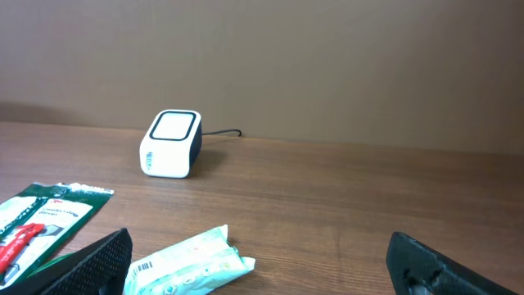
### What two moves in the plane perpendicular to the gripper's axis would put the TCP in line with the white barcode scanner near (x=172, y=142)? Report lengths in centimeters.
15.2 centimeters to the left; 11.0 centimeters down.

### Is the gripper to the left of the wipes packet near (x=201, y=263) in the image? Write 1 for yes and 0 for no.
0

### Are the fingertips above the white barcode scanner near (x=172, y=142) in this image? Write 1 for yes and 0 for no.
0.

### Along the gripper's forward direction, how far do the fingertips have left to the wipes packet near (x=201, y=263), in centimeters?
12.1 centimeters.

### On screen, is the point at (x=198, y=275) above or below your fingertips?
Below.

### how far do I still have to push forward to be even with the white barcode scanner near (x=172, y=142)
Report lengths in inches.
13.5 inches.

